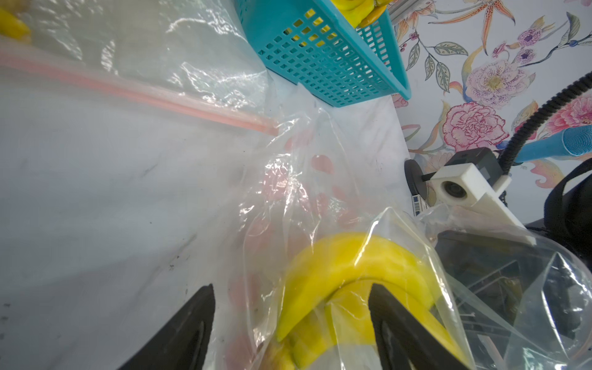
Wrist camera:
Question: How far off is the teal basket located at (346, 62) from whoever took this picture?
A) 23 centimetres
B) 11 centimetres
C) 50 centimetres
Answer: A) 23 centimetres

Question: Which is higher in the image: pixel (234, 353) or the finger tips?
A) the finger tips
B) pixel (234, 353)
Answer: A) the finger tips

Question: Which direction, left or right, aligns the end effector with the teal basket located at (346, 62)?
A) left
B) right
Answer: B) right

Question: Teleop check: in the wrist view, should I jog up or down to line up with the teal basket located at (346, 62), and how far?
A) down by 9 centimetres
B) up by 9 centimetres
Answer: B) up by 9 centimetres

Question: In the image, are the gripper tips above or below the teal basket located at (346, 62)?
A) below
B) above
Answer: A) below

